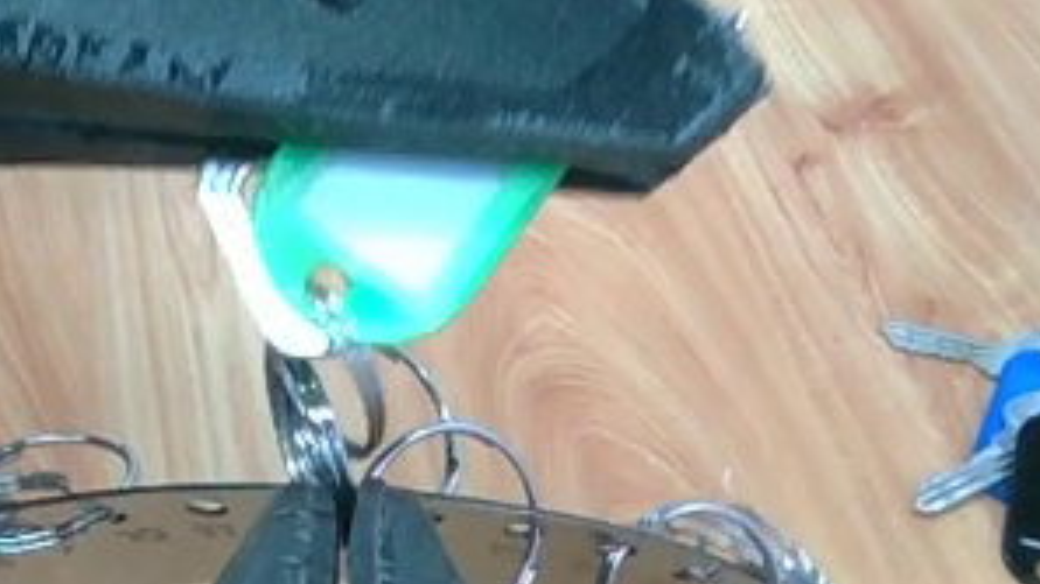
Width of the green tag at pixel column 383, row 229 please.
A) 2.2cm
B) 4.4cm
A
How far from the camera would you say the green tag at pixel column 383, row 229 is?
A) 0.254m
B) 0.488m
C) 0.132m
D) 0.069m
C
